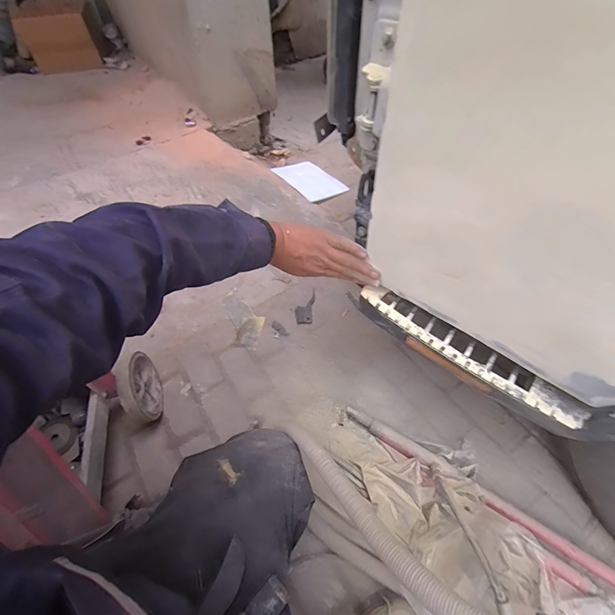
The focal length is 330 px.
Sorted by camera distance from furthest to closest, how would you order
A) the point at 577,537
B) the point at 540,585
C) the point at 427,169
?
the point at 577,537
the point at 540,585
the point at 427,169

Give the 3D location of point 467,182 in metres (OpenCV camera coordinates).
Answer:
(0.168, -0.131, 0.349)

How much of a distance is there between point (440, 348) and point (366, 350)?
1.723 feet

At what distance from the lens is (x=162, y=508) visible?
541 mm

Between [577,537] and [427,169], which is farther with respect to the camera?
[577,537]

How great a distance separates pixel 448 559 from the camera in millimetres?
646

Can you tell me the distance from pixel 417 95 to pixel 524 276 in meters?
0.219

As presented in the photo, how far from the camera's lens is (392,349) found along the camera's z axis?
103.1cm

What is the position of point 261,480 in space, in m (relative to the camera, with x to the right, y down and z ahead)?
(-0.076, 0.281, 0.542)

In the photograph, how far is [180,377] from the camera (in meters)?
1.011

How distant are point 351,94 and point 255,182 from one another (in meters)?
1.055

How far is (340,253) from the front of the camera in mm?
539

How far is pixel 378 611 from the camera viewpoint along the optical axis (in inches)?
25.12

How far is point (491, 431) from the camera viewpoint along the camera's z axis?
88.2 centimetres

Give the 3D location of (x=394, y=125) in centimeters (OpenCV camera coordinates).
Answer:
(9.4, -19.7, 35.9)

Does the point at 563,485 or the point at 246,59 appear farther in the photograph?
the point at 246,59

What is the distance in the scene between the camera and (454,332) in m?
0.543

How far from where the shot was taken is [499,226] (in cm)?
34.9

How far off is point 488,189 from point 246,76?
1.449 m

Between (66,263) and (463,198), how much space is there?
0.377 metres

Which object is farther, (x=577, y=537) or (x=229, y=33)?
(x=229, y=33)

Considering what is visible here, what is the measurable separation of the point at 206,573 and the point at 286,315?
0.764m

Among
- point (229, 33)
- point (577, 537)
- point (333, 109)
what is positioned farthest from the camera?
point (229, 33)
